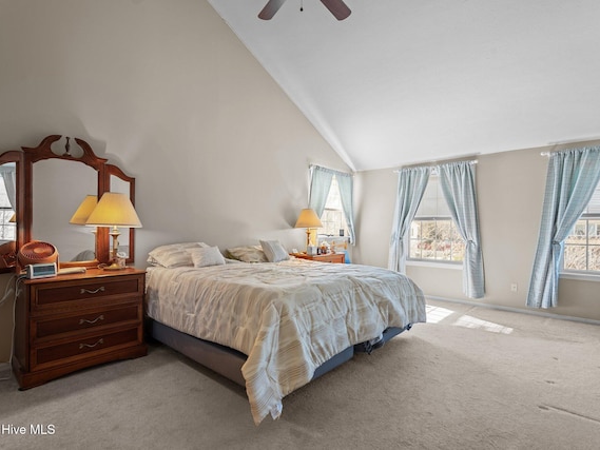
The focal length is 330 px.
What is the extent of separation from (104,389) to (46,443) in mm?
564

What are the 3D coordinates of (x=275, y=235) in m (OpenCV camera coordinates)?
(-0.36, 0.15, 4.87)

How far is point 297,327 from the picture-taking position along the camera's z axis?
6.75ft

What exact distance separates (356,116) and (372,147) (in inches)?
29.2

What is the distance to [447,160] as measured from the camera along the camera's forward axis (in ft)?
17.0

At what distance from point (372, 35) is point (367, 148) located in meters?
2.08

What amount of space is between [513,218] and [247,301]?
13.6ft

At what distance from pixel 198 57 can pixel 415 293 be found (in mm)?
3543

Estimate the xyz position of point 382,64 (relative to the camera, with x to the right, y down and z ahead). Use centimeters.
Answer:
(97, -189, 393)

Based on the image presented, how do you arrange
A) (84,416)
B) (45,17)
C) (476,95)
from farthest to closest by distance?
(476,95)
(45,17)
(84,416)

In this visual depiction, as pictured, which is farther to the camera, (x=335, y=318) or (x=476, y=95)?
(x=476, y=95)

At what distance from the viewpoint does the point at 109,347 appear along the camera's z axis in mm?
2616

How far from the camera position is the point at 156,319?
2.95m

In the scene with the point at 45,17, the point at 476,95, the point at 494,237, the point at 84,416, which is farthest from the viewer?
the point at 494,237

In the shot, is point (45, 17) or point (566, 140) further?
point (566, 140)

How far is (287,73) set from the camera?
4557 mm

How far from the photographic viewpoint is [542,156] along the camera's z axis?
4.40 metres

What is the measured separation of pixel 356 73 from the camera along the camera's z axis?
414 centimetres

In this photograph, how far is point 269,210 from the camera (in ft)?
15.6

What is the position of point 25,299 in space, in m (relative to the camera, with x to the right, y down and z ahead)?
(-1.86, 0.51, 2.23)

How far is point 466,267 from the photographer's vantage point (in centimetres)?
488

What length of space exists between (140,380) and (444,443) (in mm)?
2025

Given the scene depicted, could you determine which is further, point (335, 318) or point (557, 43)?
point (557, 43)
